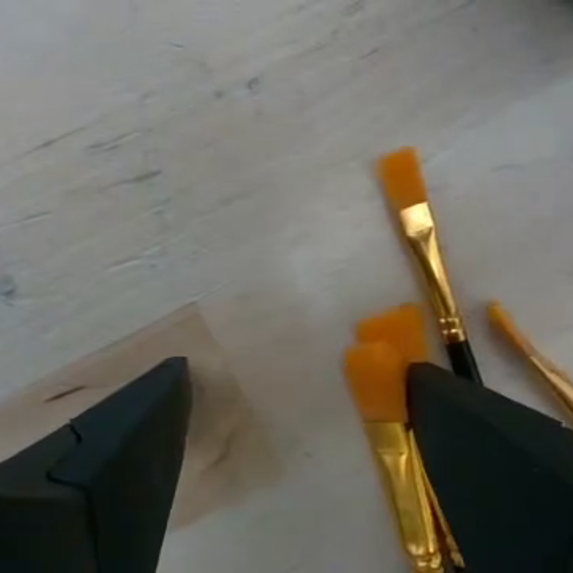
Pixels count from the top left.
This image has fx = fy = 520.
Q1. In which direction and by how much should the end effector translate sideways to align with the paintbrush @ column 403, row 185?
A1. 0.9 in to the right

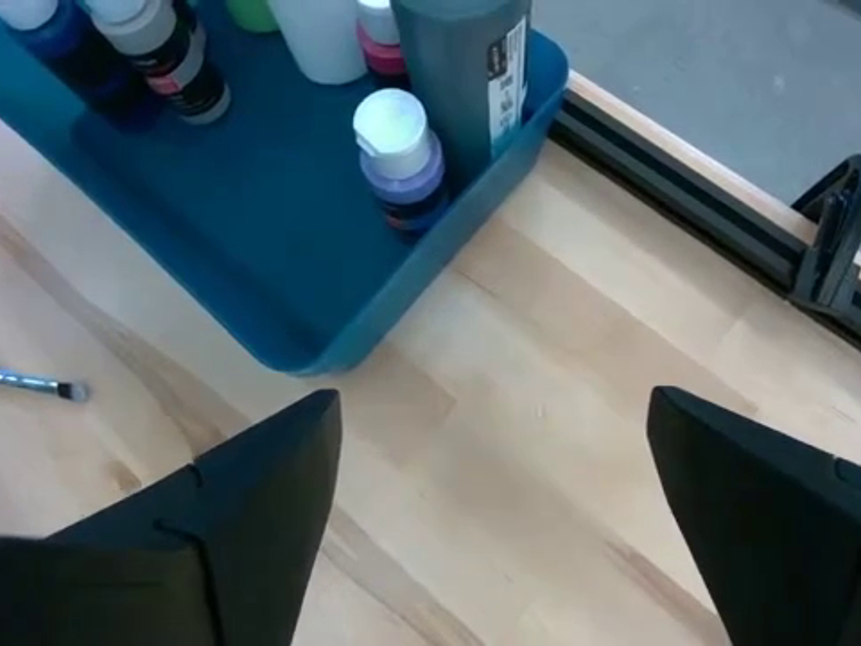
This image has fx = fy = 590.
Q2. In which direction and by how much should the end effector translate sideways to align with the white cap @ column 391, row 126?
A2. 1.3 in to the left

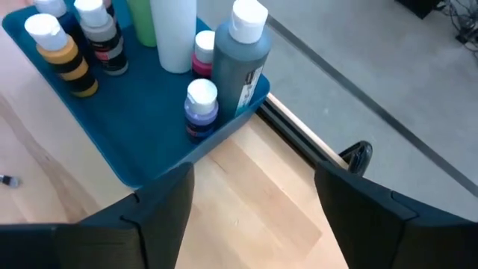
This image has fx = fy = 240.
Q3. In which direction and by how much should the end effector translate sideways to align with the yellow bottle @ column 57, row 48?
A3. 7.4 in to the left

